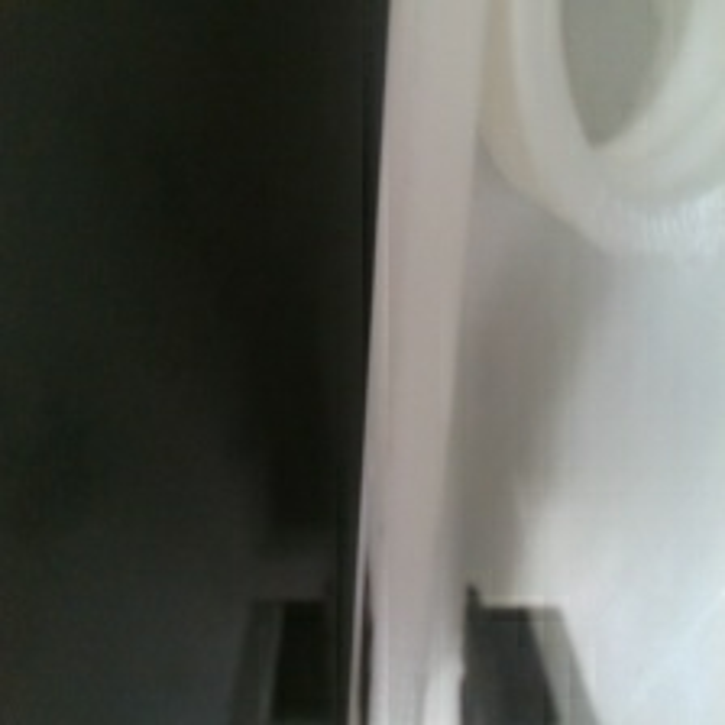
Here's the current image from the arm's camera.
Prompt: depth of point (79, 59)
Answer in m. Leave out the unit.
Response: 0.077

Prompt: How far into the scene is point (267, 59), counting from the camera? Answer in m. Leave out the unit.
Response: 0.078

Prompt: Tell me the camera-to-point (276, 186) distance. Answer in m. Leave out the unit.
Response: 0.082

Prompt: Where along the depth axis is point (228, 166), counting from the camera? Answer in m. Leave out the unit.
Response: 0.080

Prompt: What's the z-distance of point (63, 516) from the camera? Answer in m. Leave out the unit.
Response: 0.089

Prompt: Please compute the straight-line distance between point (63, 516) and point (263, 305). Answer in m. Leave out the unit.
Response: 0.041

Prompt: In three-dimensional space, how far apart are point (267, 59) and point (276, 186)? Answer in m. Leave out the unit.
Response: 0.011

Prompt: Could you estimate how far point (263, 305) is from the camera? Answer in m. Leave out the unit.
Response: 0.085

